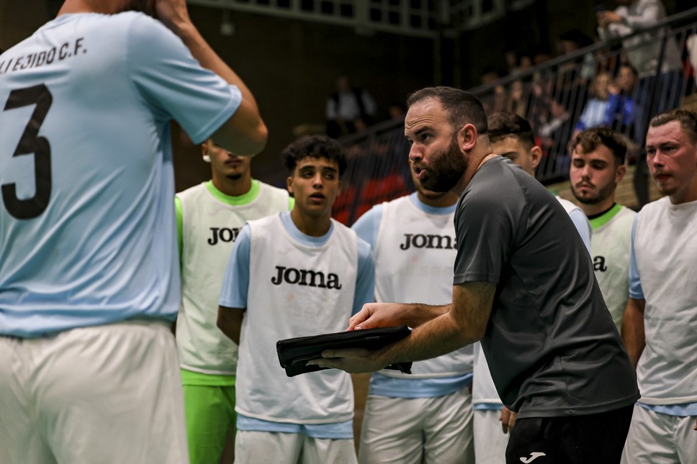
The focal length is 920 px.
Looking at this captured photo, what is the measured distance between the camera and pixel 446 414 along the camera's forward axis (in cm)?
512

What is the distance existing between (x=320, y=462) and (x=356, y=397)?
10.0ft

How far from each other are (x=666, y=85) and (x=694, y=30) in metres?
0.58

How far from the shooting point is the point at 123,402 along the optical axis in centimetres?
235

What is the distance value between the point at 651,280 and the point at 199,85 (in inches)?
120

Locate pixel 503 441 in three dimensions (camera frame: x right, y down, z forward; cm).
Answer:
(81, 109, 481)

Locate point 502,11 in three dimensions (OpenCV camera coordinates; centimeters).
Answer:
(270, -385, 1607)

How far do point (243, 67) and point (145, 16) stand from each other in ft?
45.3

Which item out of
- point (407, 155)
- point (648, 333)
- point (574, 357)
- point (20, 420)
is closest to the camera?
point (20, 420)

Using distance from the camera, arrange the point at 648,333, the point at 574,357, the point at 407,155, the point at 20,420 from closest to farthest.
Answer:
the point at 20,420
the point at 574,357
the point at 648,333
the point at 407,155

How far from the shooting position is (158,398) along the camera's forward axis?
2416mm

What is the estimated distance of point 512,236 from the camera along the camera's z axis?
3189mm

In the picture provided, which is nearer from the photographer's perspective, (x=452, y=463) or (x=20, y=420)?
(x=20, y=420)

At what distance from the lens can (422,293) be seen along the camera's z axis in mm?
5193

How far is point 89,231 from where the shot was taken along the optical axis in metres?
2.40

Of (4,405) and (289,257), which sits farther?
(289,257)

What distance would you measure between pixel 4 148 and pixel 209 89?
58 cm

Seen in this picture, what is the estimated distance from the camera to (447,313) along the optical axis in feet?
10.7

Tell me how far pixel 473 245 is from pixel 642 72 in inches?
278

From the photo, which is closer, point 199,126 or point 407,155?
point 199,126

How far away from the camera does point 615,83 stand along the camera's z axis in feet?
32.3

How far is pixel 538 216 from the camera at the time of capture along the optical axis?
10.6 ft

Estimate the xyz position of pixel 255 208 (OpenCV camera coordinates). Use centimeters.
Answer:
(-57, -14, 564)
